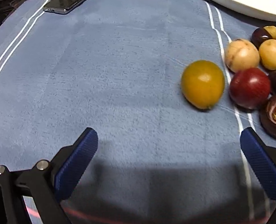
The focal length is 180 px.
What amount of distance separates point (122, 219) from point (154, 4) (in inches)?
10.79

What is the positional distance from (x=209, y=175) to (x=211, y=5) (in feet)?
0.794

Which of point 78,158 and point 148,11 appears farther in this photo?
point 148,11

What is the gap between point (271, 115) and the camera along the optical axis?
4.72 inches

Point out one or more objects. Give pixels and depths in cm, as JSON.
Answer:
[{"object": "yellow-green fruit", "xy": [202, 84], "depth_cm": 12.7}]

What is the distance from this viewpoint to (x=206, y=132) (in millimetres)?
136

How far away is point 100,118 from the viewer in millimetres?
151

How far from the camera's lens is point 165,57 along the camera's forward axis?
0.179 m

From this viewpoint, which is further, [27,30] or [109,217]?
[27,30]

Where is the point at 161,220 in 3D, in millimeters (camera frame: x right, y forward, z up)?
(12, 105, -77)

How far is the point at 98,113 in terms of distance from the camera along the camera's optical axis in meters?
0.154

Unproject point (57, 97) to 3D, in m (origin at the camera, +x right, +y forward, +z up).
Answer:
(-0.082, 0.166, 0.011)

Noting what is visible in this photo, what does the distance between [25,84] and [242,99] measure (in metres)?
0.230

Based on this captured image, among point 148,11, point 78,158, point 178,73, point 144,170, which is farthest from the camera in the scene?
point 148,11

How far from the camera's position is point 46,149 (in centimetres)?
14.1

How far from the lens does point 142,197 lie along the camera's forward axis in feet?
0.380

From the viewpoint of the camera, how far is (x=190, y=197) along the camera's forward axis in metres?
0.111
